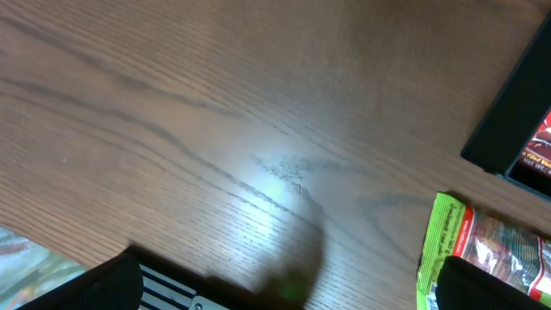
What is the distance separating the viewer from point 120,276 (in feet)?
0.28

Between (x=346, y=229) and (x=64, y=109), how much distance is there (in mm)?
354

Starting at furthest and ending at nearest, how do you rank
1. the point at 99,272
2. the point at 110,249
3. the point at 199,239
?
1. the point at 110,249
2. the point at 199,239
3. the point at 99,272

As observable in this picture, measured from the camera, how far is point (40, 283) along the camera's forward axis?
1.449 ft

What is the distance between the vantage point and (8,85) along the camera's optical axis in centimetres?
39.3

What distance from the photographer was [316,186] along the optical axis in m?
0.34

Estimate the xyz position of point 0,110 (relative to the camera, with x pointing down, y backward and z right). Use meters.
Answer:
(-0.054, -0.401, -0.336)

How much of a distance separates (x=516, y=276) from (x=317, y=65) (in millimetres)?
273

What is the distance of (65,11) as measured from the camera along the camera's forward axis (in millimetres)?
362

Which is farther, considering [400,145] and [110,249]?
[110,249]

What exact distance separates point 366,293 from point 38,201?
0.42 meters

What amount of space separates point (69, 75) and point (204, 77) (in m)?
0.16

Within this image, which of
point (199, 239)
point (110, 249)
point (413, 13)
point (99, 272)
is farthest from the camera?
point (110, 249)

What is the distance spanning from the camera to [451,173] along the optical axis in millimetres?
314

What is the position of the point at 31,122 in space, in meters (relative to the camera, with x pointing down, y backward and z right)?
(-0.039, -0.396, -0.295)

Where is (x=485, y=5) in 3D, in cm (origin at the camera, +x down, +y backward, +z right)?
(-13.5, -28.3, 19.0)

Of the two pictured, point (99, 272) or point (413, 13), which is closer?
point (99, 272)

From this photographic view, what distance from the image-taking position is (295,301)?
0.37m

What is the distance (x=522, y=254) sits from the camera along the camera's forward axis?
28.8 centimetres

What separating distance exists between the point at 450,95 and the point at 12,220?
1.796ft

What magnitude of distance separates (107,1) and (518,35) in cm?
40.9

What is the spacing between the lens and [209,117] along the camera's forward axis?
1.154 feet

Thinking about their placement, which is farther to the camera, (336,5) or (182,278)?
(182,278)
